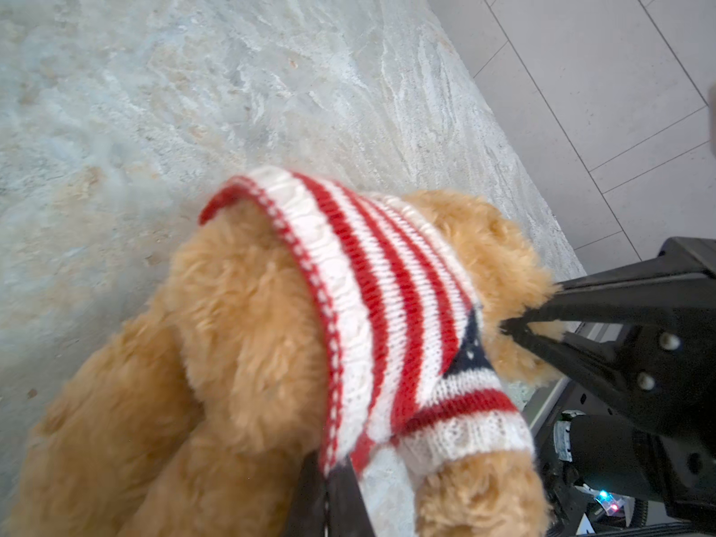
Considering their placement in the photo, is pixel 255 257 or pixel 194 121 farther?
pixel 194 121

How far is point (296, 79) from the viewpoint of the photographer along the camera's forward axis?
0.310 m

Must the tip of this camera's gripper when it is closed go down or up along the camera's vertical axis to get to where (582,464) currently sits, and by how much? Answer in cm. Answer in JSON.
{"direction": "down", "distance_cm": 11.7}

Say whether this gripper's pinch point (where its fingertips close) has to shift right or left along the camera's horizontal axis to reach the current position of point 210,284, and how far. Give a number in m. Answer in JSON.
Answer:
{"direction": "left", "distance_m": 0.032}

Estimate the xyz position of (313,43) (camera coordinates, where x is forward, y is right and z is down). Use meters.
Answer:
(0.344, -0.052, -0.233)

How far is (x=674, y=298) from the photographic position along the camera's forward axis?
13.4 centimetres

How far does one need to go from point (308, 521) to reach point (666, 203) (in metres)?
0.609

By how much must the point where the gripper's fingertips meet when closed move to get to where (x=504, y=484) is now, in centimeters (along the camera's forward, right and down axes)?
(0.1, 5.4, 0.4)

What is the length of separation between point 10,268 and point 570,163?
26.22 inches

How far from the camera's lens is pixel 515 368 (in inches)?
6.70

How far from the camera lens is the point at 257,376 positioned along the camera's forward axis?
0.249 feet

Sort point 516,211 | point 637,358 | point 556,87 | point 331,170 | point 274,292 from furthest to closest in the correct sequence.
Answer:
1. point 556,87
2. point 516,211
3. point 331,170
4. point 637,358
5. point 274,292

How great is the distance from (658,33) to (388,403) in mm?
582

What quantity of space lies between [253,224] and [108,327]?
0.458 ft

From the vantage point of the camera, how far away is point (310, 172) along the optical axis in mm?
277

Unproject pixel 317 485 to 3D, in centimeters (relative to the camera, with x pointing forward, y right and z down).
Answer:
(7.1, -1.0, 5.0)

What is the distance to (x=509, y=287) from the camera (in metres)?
0.151

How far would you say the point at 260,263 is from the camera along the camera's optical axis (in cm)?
8.4

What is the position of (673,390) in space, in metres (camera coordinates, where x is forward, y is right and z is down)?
(0.140, 0.132, 0.048)

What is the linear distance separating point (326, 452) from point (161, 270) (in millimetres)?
166

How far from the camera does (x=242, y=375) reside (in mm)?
76

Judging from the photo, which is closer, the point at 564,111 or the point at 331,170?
the point at 331,170

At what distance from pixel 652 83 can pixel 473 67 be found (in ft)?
0.806

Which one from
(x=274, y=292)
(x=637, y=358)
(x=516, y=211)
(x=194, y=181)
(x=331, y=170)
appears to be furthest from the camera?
(x=516, y=211)

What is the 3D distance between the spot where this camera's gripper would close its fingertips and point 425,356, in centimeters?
4.4

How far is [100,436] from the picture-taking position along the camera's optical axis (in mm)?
85

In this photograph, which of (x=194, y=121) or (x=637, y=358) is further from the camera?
(x=194, y=121)
